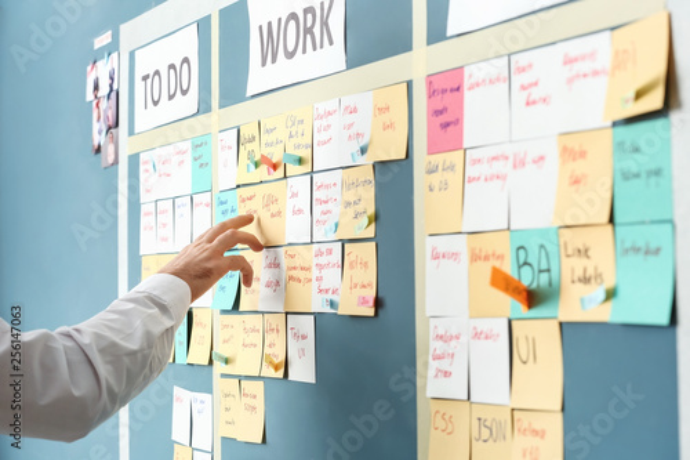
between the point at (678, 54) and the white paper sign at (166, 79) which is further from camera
From the camera's viewpoint, the farther of the point at (678, 54) and the white paper sign at (166, 79) is the white paper sign at (166, 79).
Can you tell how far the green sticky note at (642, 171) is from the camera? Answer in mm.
The green sticky note at (642, 171) has a depth from the camera of 833 mm.
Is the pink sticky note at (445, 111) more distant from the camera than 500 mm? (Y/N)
Y
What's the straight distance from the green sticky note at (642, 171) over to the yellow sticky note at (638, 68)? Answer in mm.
Taking depth into account, the green sticky note at (642, 171) and the yellow sticky note at (638, 68) are 80 mm apart.
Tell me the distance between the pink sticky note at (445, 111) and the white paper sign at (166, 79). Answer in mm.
The Euclidean distance from the pink sticky note at (445, 111) to the white paper sign at (166, 79) measures 477 mm.
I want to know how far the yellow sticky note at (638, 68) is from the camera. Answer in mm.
The photo places the yellow sticky note at (638, 68) at a depth of 833 mm.
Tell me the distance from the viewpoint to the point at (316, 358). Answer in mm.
The distance from the camera to the point at (316, 358) is 1078 mm.
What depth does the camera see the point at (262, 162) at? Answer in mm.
The estimated depth of the point at (262, 162) from the camera is 1138 mm.
